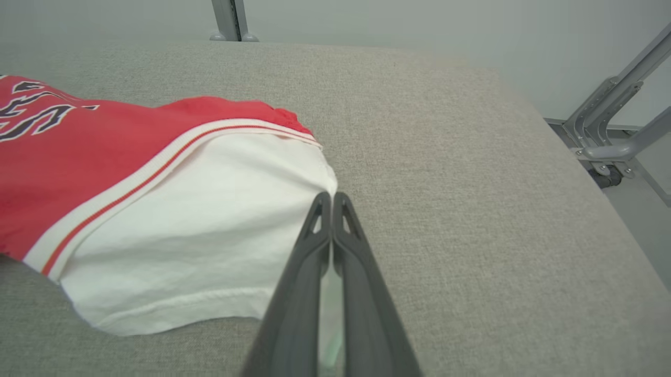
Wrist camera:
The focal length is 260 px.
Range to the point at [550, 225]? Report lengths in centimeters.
around 18.8 centimetres
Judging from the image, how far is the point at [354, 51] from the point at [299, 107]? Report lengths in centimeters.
around 15.6 centimetres
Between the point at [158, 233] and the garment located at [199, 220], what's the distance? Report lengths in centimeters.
around 1.8 centimetres
